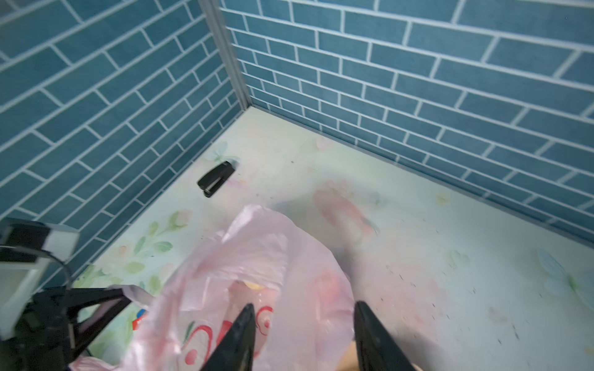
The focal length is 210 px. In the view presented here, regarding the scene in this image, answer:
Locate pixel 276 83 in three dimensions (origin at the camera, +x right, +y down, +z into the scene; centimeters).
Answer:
(-7.8, -31.4, 63.9)

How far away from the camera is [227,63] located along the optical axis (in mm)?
641

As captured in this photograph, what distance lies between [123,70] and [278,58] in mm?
354

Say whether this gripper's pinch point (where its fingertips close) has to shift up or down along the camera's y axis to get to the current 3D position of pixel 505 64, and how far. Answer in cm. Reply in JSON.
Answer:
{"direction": "up", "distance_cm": 23.7}

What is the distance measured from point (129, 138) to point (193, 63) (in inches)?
9.77

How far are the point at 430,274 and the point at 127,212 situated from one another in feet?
2.551

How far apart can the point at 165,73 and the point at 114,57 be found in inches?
3.93

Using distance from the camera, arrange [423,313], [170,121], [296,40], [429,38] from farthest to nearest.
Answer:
1. [170,121]
2. [296,40]
3. [423,313]
4. [429,38]

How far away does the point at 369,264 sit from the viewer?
45.2cm

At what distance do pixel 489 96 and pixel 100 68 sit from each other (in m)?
0.736

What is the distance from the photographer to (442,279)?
424 mm

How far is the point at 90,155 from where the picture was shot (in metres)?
0.464

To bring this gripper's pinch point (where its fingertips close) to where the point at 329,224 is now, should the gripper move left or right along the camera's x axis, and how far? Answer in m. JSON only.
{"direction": "right", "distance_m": 0.067}

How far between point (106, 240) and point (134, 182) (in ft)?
0.551

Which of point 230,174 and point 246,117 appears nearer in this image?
point 230,174

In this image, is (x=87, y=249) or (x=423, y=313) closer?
(x=423, y=313)

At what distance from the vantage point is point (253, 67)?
2.113 ft

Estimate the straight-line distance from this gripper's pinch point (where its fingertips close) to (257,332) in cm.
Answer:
38.4

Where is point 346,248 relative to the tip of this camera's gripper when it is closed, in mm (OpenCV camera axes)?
(104, 65, 379)

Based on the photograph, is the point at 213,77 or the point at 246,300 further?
the point at 213,77

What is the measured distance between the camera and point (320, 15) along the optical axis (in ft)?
1.399

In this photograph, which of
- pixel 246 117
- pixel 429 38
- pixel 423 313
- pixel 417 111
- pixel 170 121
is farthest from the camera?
pixel 246 117

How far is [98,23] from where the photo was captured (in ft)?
1.296

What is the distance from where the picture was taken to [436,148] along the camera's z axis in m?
0.491

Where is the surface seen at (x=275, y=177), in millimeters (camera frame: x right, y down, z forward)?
(-72, -42, 589)

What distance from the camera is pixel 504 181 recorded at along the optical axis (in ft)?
1.484

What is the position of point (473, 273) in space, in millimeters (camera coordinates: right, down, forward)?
(350, 151, 425)
